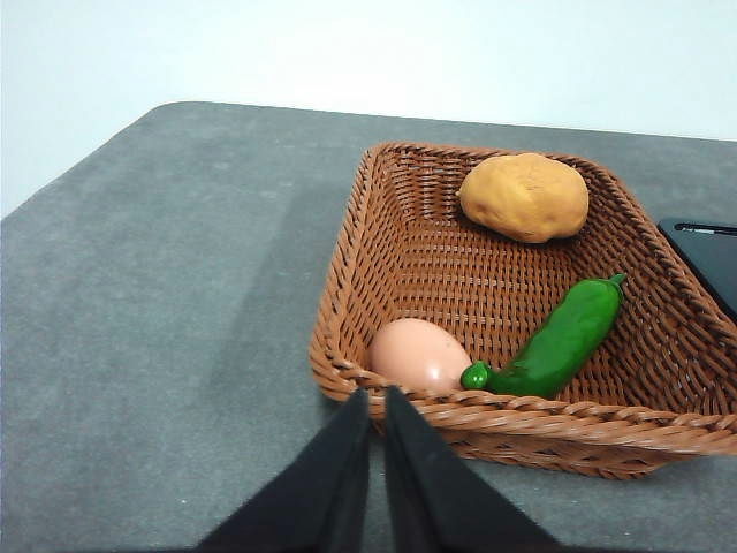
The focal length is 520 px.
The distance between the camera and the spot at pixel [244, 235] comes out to 16.4 in.
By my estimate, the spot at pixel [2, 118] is 28.0 in from the camera.
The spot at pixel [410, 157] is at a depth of 16.8 in.
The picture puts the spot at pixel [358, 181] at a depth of 14.4 in.
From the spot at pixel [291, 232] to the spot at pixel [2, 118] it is 21.9 in.
